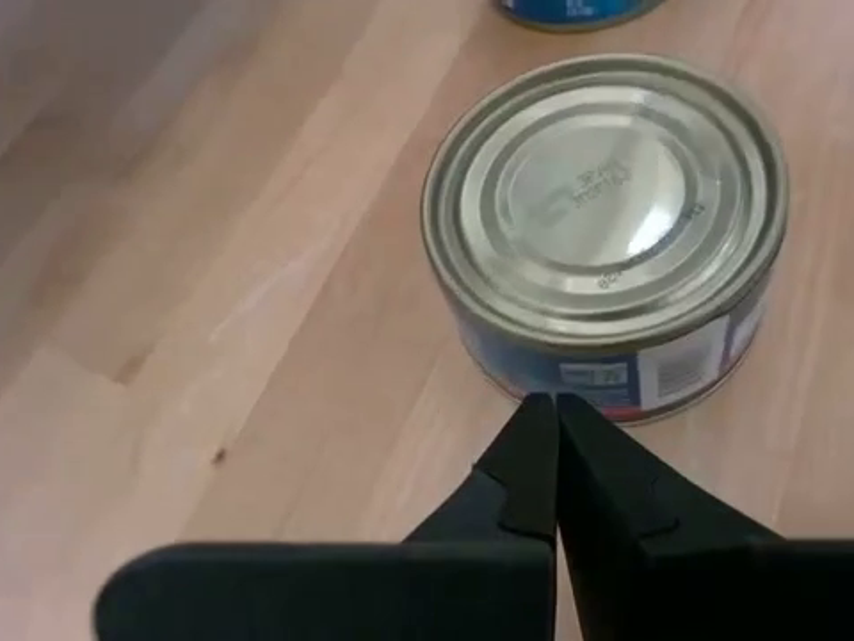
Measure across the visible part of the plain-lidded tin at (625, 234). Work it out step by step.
Real span ≈ 7.7 cm
Edges: (426, 185), (770, 271)
Apparent span = √((770 − 426)² + (271 − 185)²) = 355 px
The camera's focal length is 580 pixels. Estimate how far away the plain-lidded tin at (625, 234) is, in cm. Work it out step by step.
Distance from the camera = focal length × real span / apparent span = 580 × 7.7 / 355 = 12.6 cm
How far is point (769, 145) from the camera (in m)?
0.121
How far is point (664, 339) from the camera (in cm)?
11.2
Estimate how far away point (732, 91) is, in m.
0.127
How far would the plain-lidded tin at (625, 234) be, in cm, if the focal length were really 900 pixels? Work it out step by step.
Distance from the camera = focal length × real span / apparent span = 900 × 7.7 / 355 = 19.5 cm
